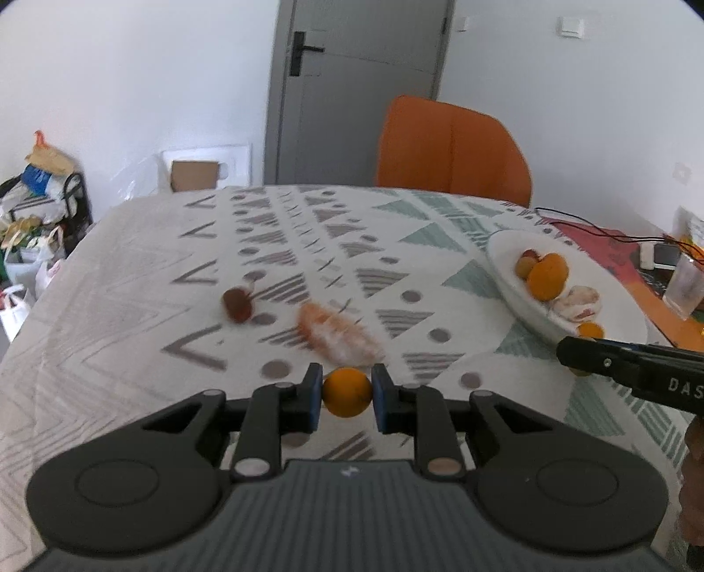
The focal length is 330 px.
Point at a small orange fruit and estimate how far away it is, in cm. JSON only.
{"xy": [347, 392], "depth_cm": 12.5}
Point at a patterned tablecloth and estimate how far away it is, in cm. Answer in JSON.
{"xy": [132, 272], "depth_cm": 25.3}
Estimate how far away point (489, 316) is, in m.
0.273
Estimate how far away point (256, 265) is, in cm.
28.0
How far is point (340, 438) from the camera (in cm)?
17.0
